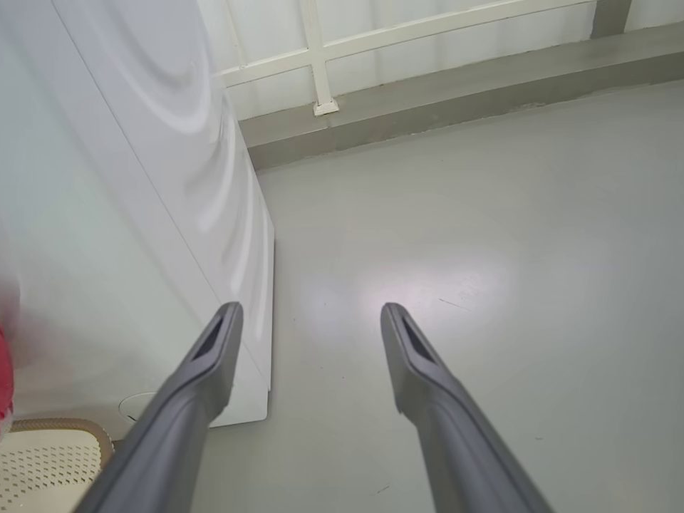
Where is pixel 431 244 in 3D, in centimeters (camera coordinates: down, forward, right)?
(-2.2, 63.0, 15.0)

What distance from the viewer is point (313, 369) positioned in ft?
1.601

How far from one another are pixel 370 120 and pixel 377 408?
2.290 feet

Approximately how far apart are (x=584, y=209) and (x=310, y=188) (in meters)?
0.526

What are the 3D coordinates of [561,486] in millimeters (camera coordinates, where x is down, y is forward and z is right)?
(222, 359, 211)

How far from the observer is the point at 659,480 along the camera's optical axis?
0.352 m

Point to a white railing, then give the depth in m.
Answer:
[317, 54], 0.844 m

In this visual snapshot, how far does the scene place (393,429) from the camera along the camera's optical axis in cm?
41.6

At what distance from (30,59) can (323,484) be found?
1.441 feet

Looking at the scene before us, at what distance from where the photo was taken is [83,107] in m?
0.183

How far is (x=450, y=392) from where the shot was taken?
0.077m

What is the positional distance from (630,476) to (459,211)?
0.442 meters

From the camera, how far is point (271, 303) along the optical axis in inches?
22.08

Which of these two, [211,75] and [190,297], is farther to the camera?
[211,75]

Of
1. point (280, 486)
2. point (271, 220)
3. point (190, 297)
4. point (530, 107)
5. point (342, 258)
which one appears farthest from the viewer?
point (530, 107)

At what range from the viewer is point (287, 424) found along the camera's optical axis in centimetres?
43.6

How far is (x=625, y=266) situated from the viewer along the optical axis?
1.750 ft

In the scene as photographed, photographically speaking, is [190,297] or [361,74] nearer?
[190,297]
